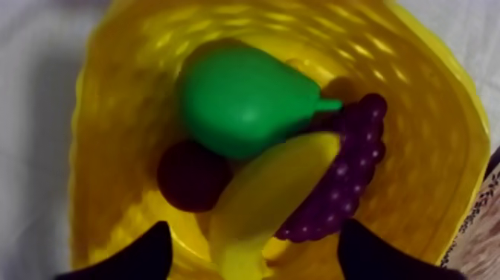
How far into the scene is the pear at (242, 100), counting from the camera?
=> I'd estimate 15.4 cm.
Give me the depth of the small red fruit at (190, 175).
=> I'd estimate 18.3 cm.
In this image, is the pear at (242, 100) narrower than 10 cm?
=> yes
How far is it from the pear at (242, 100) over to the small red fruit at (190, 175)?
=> Roughly 6.3 cm in a straight line.
